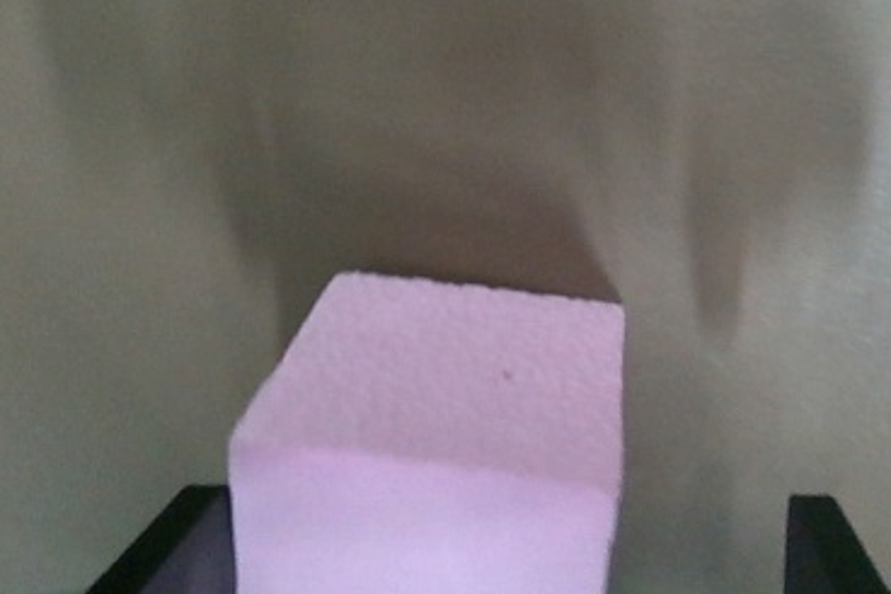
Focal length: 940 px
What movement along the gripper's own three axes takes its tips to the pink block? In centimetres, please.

Left by 1.0 centimetres; up by 2.7 centimetres; back by 3.1 centimetres.

